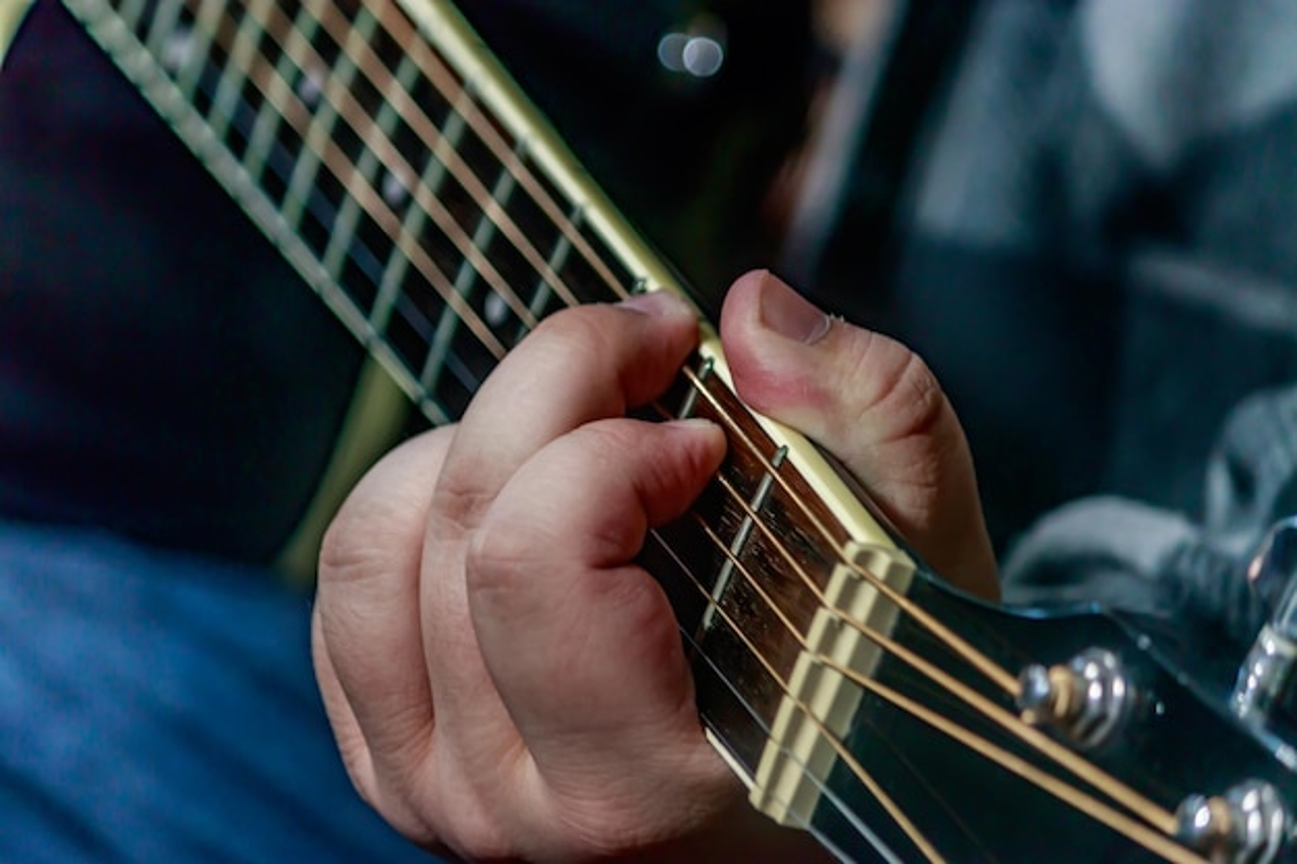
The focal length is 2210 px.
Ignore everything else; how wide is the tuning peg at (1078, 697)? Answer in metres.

I'd say 0.015 m.

